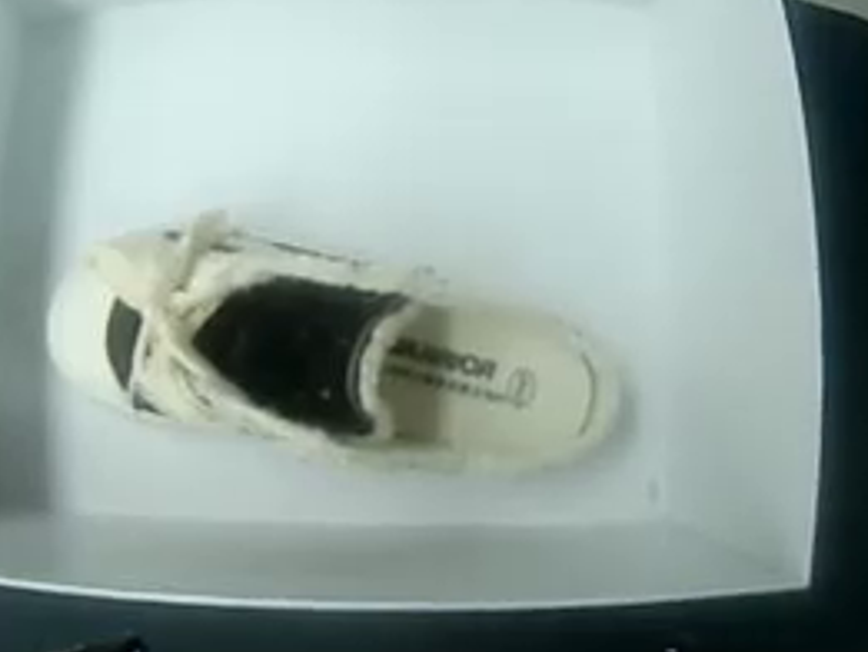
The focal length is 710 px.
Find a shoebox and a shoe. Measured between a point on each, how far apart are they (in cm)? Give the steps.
Shoebox: at (390, 34), depth ≈ 34.2 cm
Shoe: at (337, 357), depth ≈ 26.3 cm
Gap across the image ≈ 18.2 cm
Depth gap = 34.2 - 26.3 = 7.9 cm
Total distance = sqrt(gap across the image^2 + depth gap^2) = sqrt(18.2^2 + 7.9^2) = 19.8 cm
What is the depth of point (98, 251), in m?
0.283
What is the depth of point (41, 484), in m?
0.344
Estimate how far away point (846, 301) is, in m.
0.345
